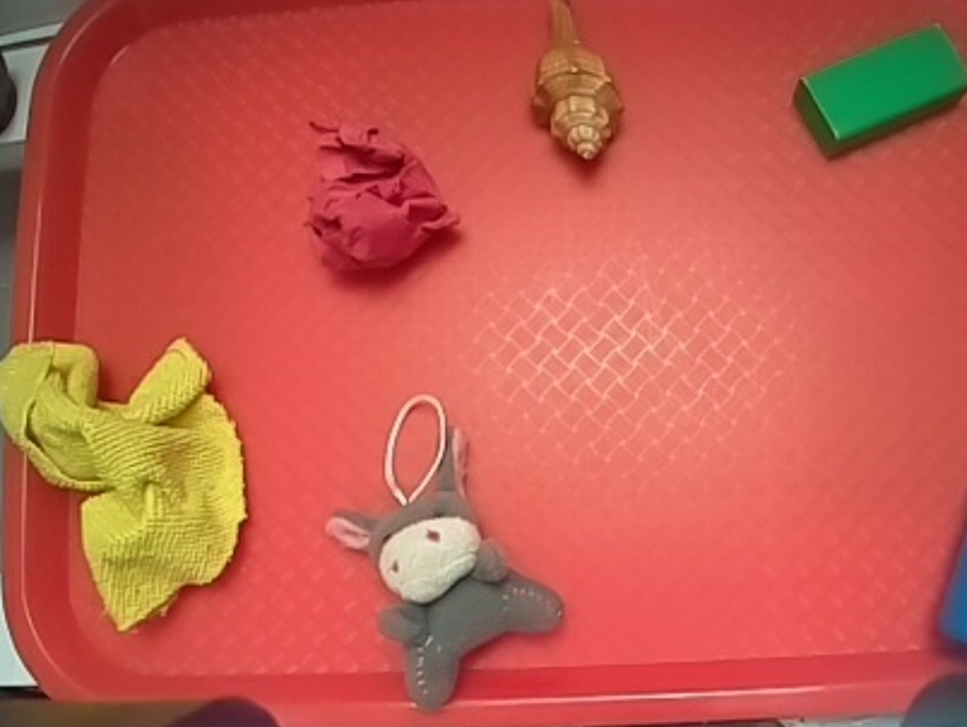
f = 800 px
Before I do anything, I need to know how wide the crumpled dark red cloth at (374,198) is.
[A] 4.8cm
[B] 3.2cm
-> [A] 4.8cm
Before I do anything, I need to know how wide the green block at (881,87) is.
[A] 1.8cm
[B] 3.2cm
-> [B] 3.2cm
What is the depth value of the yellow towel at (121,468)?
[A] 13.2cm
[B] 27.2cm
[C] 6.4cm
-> [B] 27.2cm
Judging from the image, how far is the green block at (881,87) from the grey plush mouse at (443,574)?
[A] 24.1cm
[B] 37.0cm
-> [A] 24.1cm
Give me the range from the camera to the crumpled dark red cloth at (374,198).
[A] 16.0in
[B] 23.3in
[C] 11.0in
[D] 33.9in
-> [C] 11.0in
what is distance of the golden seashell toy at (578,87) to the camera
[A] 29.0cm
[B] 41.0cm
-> [A] 29.0cm
